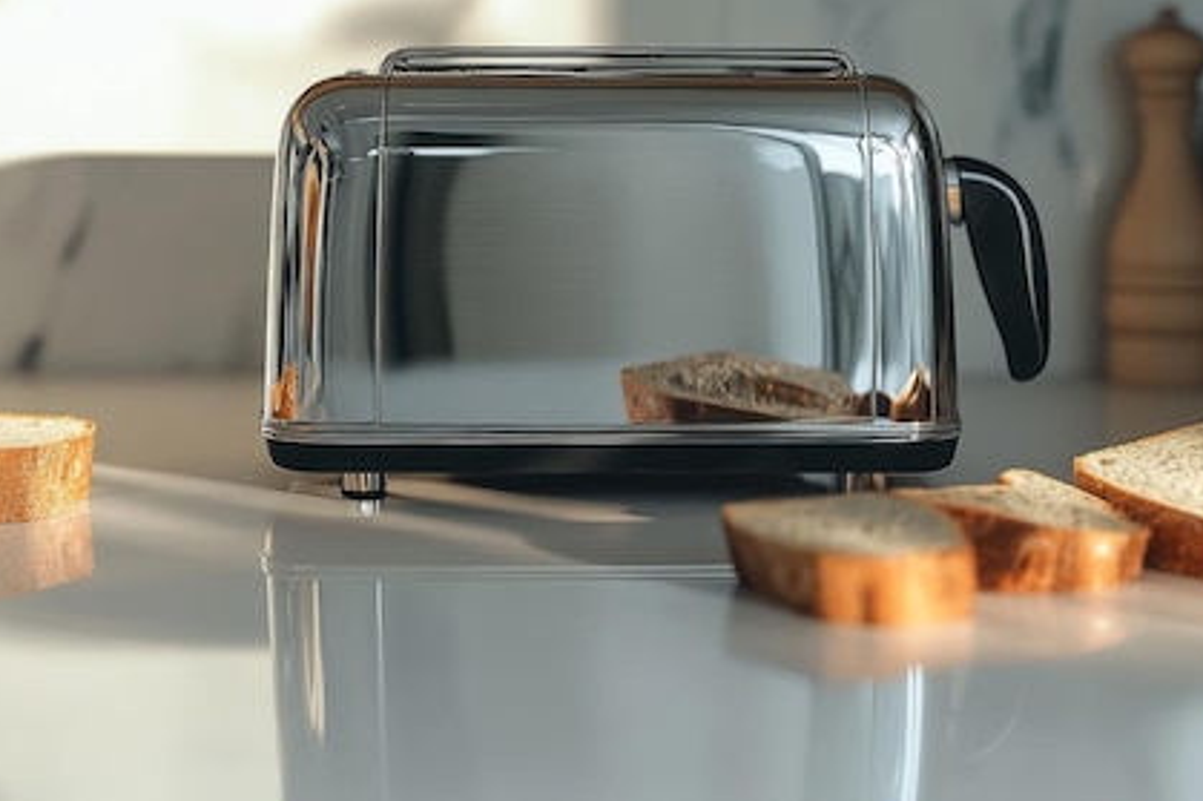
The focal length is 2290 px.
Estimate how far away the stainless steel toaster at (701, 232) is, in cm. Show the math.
Opposite edges: (265, 277), (1049, 272)
Actual span ≈ 35.4 cm
Span in the image = sqrt((1049 - 265)^2 + (277 - 272)^2) = 784 px
Depth = focal length * actual span / span in the image = 2290 * 35.4 / 784 = 103.4 cm
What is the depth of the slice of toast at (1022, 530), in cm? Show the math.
Opposite edges: (896, 492), (1142, 569)
Actual span ≈ 9.9 cm
Span in the image = sqrt((1142 - 896)^2 + (569 - 492)^2) = 258 px
Depth = focal length * actual span / span in the image = 2290 * 9.9 / 258 = 87.9 cm
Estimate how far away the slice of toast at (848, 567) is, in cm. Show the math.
Opposite edges: (729, 558), (975, 558)
Actual span ≈ 8.9 cm
Span in the image = 975 - 729 = 246 px
Depth = focal length * actual span / span in the image = 2290 * 8.9 / 246 = 82.8 cm
